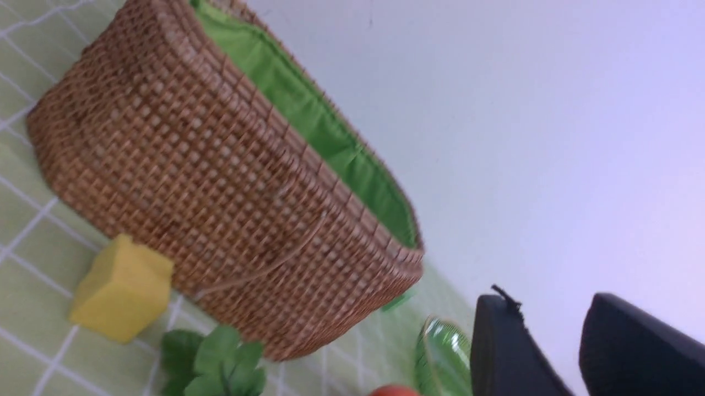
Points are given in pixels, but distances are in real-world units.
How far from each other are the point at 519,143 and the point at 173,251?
0.62 meters

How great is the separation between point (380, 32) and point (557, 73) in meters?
0.27

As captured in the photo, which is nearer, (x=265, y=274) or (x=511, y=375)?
(x=511, y=375)

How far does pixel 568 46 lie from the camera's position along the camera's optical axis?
2.341ft

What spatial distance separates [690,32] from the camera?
707 mm

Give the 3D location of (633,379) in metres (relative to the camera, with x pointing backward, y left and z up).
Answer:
(-0.094, -0.052, -0.033)

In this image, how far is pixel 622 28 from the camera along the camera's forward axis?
0.70 meters

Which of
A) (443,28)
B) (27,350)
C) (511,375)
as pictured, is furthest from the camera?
(443,28)

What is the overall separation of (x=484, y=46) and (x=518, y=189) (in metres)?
0.25

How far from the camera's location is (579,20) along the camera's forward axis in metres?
0.70

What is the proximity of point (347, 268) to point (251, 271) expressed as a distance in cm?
6.0

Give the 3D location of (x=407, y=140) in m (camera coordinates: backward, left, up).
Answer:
(-0.770, -0.079, 0.099)

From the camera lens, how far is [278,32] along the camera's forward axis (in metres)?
0.69

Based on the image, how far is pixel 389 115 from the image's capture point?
0.75 m

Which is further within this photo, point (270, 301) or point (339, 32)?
point (339, 32)

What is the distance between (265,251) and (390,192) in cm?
15.6

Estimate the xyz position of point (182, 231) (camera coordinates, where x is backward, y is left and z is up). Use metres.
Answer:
(-0.292, 0.102, -0.016)

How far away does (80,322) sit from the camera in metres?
0.27

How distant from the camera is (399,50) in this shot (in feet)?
2.33

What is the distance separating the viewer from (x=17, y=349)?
0.761 feet

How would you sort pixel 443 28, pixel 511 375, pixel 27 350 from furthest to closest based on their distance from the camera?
pixel 443 28 > pixel 27 350 > pixel 511 375

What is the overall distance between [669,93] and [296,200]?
704 millimetres
